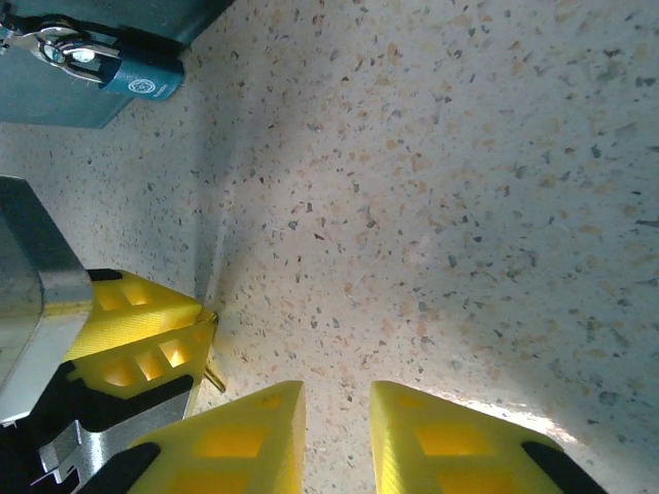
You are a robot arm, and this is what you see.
<question>What depth would a depth sensor at the camera report for pixel (256, 184)?</question>
<answer>Pixel (256, 184) sits about 147 mm away.</answer>
<question>Quick sanity check: pixel (206, 86) more than 200 mm out from the camera? Answer yes or no.</question>
<answer>No.</answer>
<question>How far back from the lens is pixel (33, 408)?</question>
<answer>108 mm.</answer>
<question>Which has the larger distance to the camera, pixel (282, 181) or pixel (227, 361)?</question>
<answer>It would be pixel (227, 361).</answer>
<question>Depth to pixel (420, 66), please.</question>
<answer>Pixel (420, 66) sits about 102 mm away.</answer>
<question>Estimate the camera's range to pixel (317, 334).</question>
<answer>Roughly 139 mm.</answer>
<question>Please determine how far apart pixel (282, 181) and pixel (33, 408) are.</question>
<answer>I'd say 97 mm.</answer>
